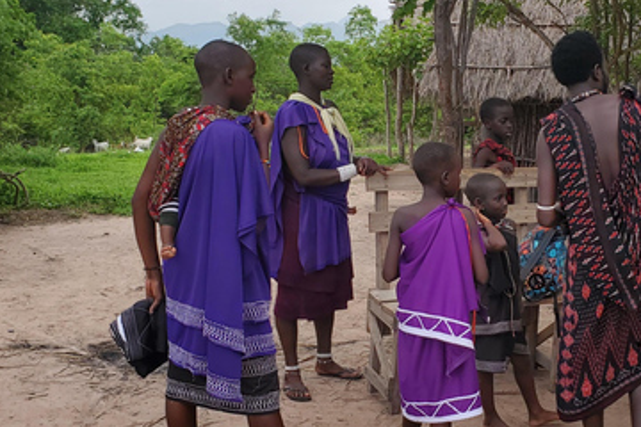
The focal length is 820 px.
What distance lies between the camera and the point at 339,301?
4856mm

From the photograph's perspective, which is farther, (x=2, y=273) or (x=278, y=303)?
(x=2, y=273)

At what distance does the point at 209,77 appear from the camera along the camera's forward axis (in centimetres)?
325

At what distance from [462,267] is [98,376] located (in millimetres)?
3019

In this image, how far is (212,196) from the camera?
3.13 metres

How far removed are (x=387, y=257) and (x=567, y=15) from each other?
10434mm

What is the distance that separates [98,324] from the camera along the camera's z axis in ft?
22.5

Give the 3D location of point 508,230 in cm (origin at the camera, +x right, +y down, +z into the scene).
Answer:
(97, 9, 419)

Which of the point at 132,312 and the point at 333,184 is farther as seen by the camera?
the point at 333,184

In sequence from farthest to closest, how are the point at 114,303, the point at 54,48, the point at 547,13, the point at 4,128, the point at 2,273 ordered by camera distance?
the point at 54,48 > the point at 4,128 > the point at 547,13 > the point at 2,273 > the point at 114,303

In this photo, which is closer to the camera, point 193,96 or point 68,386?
point 68,386

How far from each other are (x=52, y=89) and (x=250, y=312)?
23.8m

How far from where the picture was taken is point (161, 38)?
136 ft

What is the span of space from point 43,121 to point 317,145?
74.6ft

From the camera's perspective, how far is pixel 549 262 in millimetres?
4235

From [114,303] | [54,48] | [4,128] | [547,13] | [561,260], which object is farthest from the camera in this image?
[54,48]

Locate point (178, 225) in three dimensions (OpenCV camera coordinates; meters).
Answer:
(-0.51, 0.04, 3.21)

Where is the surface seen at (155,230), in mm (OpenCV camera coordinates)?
(-633, 59, 3416)

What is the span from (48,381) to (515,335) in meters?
2.90

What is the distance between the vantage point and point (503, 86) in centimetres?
1290

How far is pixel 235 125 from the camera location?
10.3 feet

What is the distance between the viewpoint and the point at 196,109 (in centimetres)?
323

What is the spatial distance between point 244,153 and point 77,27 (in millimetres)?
35021
